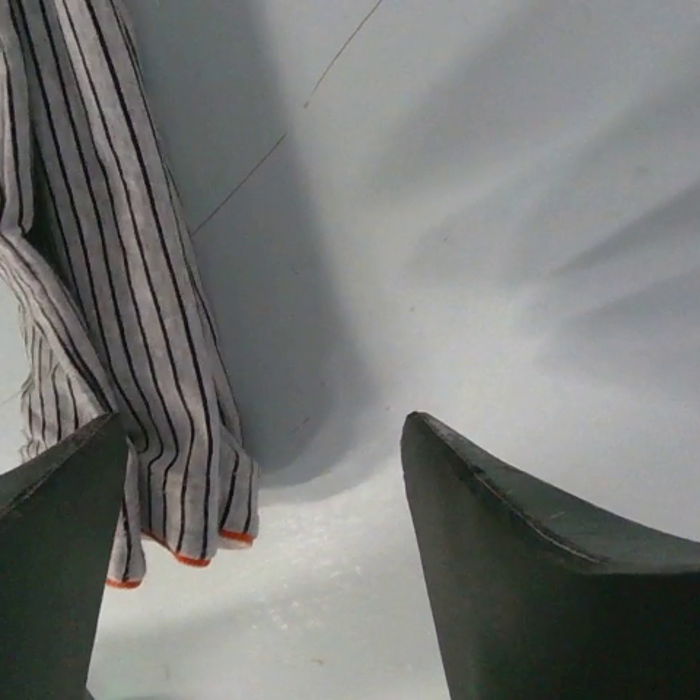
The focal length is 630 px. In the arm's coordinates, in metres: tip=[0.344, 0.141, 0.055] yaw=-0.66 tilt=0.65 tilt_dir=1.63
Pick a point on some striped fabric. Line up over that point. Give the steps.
Striped fabric: pixel (22, 61)
Spot straight below the gripper: (333, 356)
Error right in the picture ≈ -0.073 m
Error up in the picture ≈ 0.080 m
Picture right, in the arm's axes = (cos(yaw), sin(yaw)) = (cos(-0.66), sin(-0.66)) = (0.790, -0.613)
Picture up, in the arm's axes = (-sin(yaw), cos(yaw)) = (0.613, 0.790)
Move = error right × picture right + error up × picture up = -0.073 × (0.790, -0.613) + 0.080 × (0.613, 0.790) = (-0.009, 0.108) m
New position = tip + move = (0.344, 0.141) + (-0.009, 0.108) = (0.335, 0.249) m
Distance to move = √((-0.009)² + 0.108²) = 0.108 m
Lined up before moving (within 0.02 m)? 0.108 ≥ 0.02, so no
